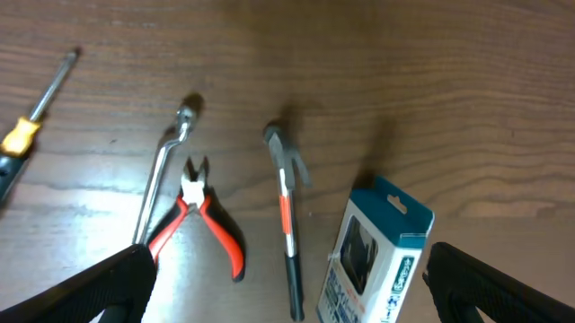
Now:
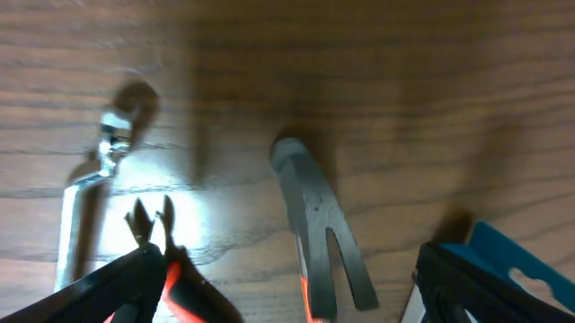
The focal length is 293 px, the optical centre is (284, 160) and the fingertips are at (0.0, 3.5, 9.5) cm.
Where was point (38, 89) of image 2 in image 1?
[144, 96]
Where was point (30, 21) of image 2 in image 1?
[146, 63]
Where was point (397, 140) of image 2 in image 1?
[330, 128]
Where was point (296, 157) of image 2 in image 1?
[277, 131]
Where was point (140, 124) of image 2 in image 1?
[197, 116]
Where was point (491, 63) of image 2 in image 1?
[381, 88]
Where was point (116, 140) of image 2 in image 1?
[188, 123]
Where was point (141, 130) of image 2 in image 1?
[197, 119]
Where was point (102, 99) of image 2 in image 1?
[177, 102]
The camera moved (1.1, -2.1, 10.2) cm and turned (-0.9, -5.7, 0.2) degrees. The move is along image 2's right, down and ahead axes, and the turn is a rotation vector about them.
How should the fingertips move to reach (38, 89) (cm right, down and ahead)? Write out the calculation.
Match in image 1: (144, 96)
Lens distortion: small
Corrected for the turn = (144, 96) rotated by (0.9, 5.7, -0.2) degrees = (178, 94)
Shift in x = 178 - 38 = 140 px
Pixels from centre = 178 - 284 = -106 px
Depth = (focal length * move right - pixels from centre * move ahead) / shift = (293 * 1.1 - (-106) * 10.2) / 140 = (322.3 - (-1081.2)) / 140 = 1403.5 / 140 = 10.0 cm
Right of the camera = (x - centre x) * depth / focal length = (38 - 284) * 10.0 / 293 = -8.4 cm
Down from the camera = (y - centre y) * depth / focal length = (89 - 160) * 10.0 / 293 = -2.4 cm
From the fingertips = (right, down, depth) - fingertips = (-8.4, -2.4, 10.0) - (0.0, 3.5, 9.5) = (-8.4, -5.9, 0.5) cm
Between the fingers? no
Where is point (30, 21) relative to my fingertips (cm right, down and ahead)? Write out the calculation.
Match in image 1: (146, 63)
Lens distortion: small
Corrected for the turn = (146, 63) rotated by (0.9, 5.7, -0.2) degrees = (179, 62)
Shift in x = 179 - 30 = 149 px
Pixels from centre = 179 - 284 = -105 px
Depth = (focal length * move right - pixels from centre * move ahead) / shift = (293 * 1.1 - (-105) * 10.2) / 149 = (322.3 - (-1071)) / 149 = 1393.3 / 149 = 9.4 cm
Right of the camera = (x - centre x) * depth / focal length = (30 - 284) * 9.4 / 293 = -8.1 cm
Down from the camera = (y - centre y) * depth / focal length = (21 - 160) * 9.4 / 293 = -4.5 cm
From the fingertips = (right, down, depth) - fingertips = (-8.1, -4.5, 9.4) - (0.0, 3.5, 9.5) = (-8.1, -8.0, -0.1) cm
Between the fingers? no
